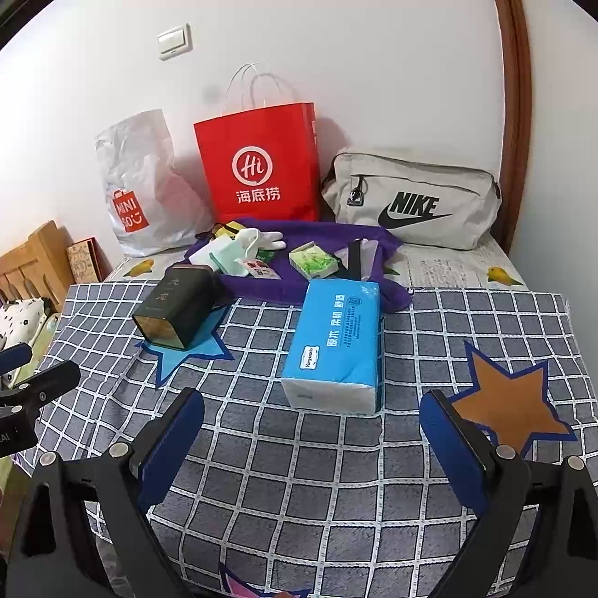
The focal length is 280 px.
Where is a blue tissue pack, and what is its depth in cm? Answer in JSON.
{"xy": [330, 370], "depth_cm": 25.4}
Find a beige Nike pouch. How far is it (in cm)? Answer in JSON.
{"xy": [394, 190], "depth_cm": 48.1}
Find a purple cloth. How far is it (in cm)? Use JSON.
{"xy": [330, 235], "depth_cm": 53.9}
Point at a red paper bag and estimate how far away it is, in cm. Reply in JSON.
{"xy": [259, 156], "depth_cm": 48.9}
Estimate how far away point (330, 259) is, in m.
0.442
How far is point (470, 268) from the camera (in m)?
0.451
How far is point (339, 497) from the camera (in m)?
0.210
